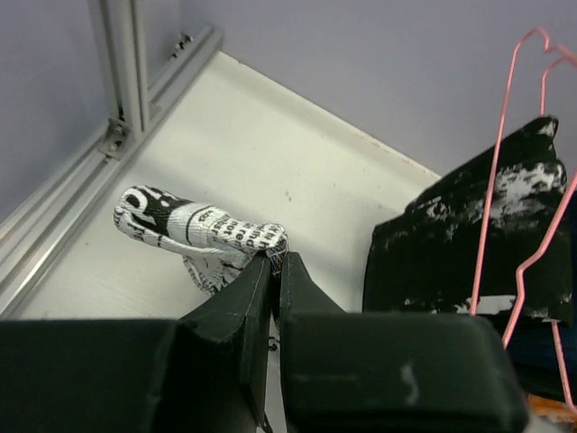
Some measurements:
The point at x=177, y=188 has a depth from the camera of 55 cm.
The point at x=448, y=132 has a depth from the camera of 68 cm.
The point at x=552, y=51 has a depth from the camera of 51 cm.
